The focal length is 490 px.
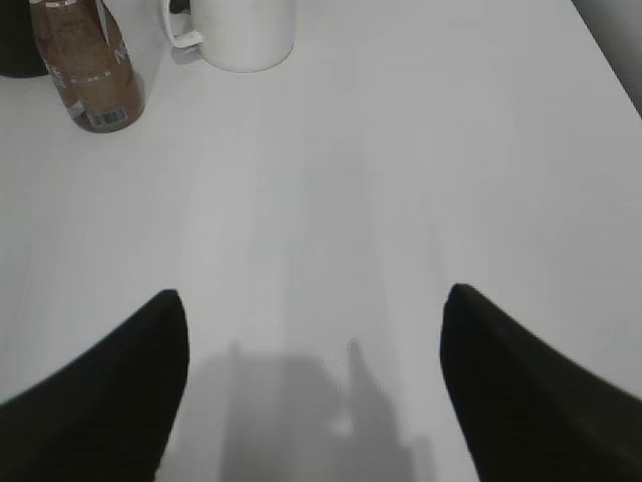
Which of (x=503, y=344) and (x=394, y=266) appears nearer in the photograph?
(x=503, y=344)

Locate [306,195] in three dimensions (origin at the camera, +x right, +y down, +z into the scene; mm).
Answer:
(-11, -19, 336)

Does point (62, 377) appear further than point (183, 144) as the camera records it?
No

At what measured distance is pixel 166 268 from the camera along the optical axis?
0.982 ft

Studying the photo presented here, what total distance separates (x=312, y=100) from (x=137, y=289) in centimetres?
19.9

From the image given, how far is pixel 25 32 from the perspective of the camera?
0.374m

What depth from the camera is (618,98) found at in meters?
0.406

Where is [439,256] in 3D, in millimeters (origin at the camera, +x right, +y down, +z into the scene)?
(74, 21, 311)

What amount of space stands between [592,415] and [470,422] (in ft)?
0.118

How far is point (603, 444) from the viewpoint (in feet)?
0.203

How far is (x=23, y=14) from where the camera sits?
1.198 ft

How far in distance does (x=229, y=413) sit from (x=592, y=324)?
0.690 ft

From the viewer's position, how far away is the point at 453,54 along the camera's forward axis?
0.435m

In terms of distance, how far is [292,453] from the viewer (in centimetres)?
24.2

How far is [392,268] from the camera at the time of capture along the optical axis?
30.4 cm

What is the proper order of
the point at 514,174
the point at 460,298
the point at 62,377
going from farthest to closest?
the point at 514,174 > the point at 460,298 > the point at 62,377

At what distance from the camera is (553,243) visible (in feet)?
1.048

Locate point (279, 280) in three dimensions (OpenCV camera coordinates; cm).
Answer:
(-2.6, 3.5, 29.7)

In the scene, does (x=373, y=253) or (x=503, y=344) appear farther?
(x=373, y=253)

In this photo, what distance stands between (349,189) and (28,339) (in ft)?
0.692

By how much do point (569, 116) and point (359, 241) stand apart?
8.25 inches

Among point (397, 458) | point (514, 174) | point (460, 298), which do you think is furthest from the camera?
point (514, 174)

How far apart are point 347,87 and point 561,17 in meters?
0.234
